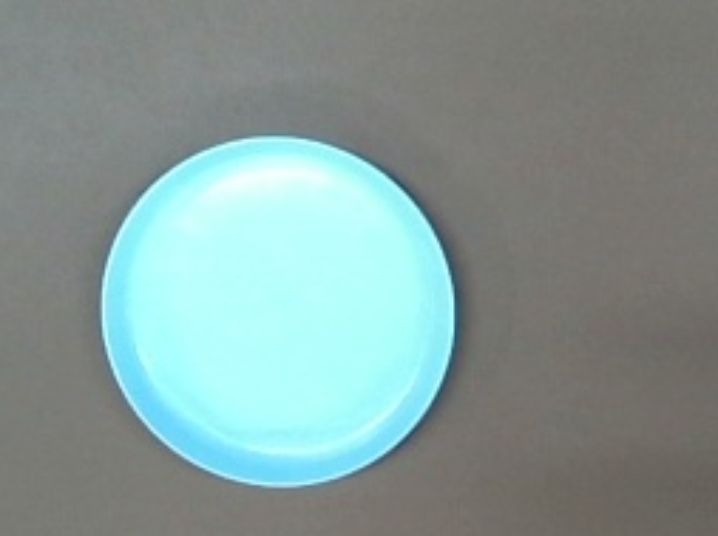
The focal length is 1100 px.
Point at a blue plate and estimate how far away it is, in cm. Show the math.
Location: (276, 279)
Edges: (103, 311), (452, 311)
Size in the image = 452 - 103 = 349 px
Real size ≈ 18.6 cm
Distance = focal length * real size / size in the image = 1100 * 18.6 / 349 = 58.6 cm
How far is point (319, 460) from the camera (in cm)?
59.9
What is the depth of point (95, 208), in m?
0.58
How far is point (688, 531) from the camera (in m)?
0.62
